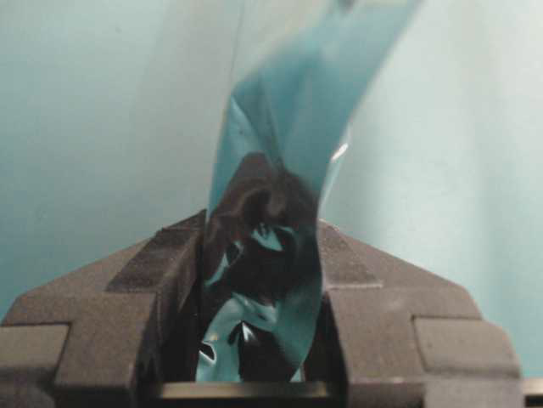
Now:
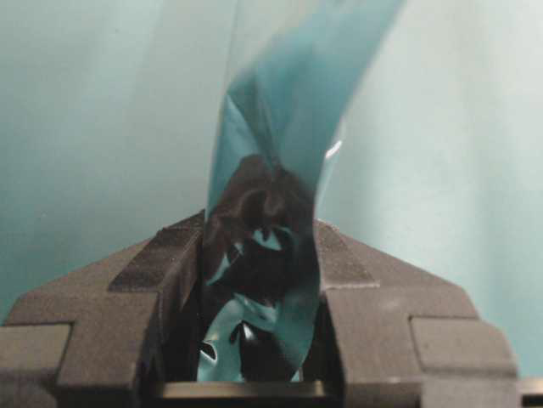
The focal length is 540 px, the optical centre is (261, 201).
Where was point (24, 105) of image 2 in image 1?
[24, 104]
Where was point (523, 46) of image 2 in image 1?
[523, 47]
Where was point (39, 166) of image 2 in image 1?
[39, 165]
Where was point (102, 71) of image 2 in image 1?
[102, 71]
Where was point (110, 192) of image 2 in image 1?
[111, 191]
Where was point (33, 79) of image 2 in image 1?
[33, 78]
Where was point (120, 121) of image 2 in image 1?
[121, 121]
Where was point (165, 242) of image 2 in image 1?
on the gripper
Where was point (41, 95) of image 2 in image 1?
[41, 94]
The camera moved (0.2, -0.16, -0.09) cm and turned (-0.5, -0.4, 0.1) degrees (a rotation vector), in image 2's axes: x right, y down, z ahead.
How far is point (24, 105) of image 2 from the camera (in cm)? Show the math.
Match in image 1: (24, 104)
Lens distortion: small
Without the rotation = (24, 104) rotated by (0.5, 0.4, -0.1) degrees = (28, 100)
Disparity in y = 100 - 105 = -5 px, too small to triangulate
Estimated depth ≈ 19.6 cm
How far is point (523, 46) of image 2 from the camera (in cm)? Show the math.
Match in image 1: (523, 47)
Lens distortion: small
Without the rotation = (523, 47) rotated by (0.5, 0.4, -0.1) degrees = (528, 41)
Disparity in x = 528 - 523 = 5 px, too small to triangulate
Estimated depth ≈ 25.2 cm
